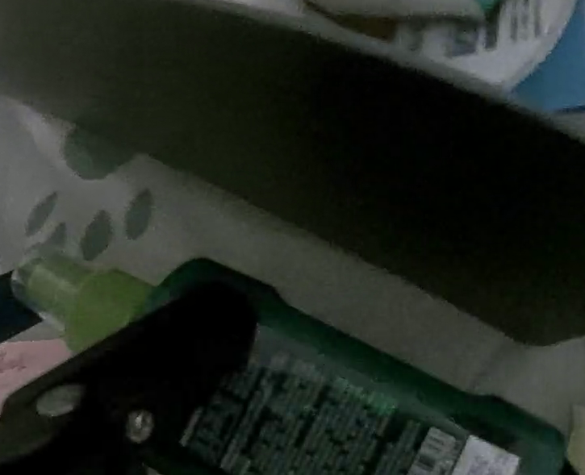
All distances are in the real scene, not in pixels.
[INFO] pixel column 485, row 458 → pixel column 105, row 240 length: 19.3 centimetres.
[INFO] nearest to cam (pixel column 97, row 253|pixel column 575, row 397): Pixel column 575, row 397.
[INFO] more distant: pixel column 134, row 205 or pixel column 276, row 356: Pixel column 134, row 205.
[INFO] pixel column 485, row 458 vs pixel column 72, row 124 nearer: Pixel column 485, row 458.
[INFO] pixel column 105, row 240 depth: 22.6 centimetres.
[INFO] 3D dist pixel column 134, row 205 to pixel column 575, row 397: 21.2 centimetres.
